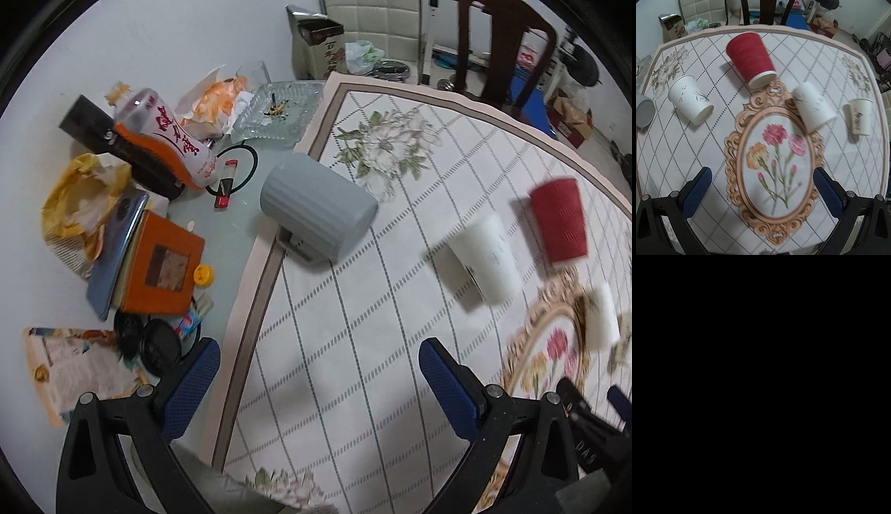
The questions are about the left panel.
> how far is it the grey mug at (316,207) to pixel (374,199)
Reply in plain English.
The distance separating the grey mug at (316,207) and pixel (374,199) is roughly 56 mm.
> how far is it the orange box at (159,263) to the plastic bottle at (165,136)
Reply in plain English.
The distance separating the orange box at (159,263) and the plastic bottle at (165,136) is roughly 160 mm.
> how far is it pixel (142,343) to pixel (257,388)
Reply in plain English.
The distance separating pixel (142,343) and pixel (257,388) is roughly 213 mm.
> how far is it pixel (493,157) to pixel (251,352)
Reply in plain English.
The distance separating pixel (493,157) and pixel (251,352) is roughly 440 mm.
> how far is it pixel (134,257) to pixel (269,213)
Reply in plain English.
The distance separating pixel (134,257) and pixel (269,213) is roughly 161 mm.
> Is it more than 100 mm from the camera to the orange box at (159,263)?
Yes.
